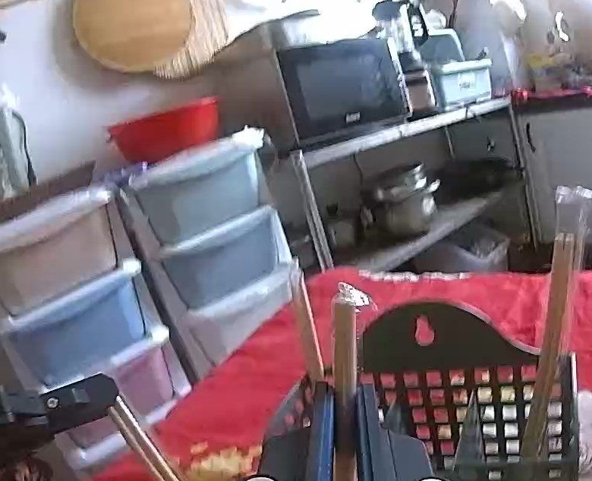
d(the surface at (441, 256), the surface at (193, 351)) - 92.1 cm
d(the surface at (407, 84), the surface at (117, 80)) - 89.7 cm
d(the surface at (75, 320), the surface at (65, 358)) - 8.5 cm
